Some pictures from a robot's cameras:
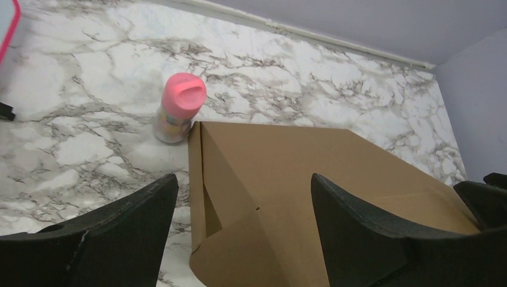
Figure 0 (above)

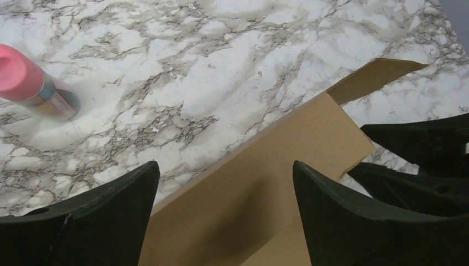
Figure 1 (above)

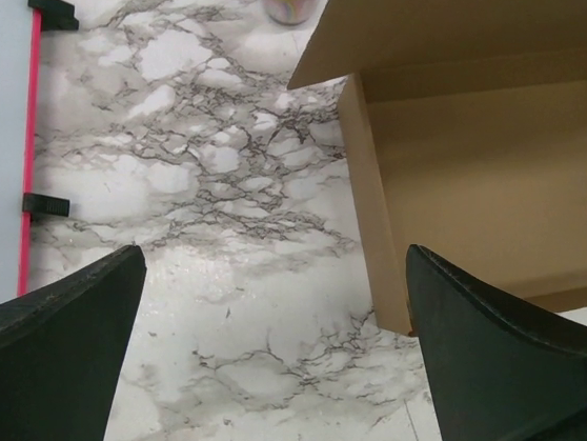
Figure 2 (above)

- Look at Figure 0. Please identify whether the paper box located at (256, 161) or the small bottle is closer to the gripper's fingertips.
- The paper box.
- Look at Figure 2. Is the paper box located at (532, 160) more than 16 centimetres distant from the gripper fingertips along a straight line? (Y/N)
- Y.
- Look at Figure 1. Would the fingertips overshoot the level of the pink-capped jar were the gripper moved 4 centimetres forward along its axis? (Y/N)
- N.
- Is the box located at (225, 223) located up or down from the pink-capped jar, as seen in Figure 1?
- Down.
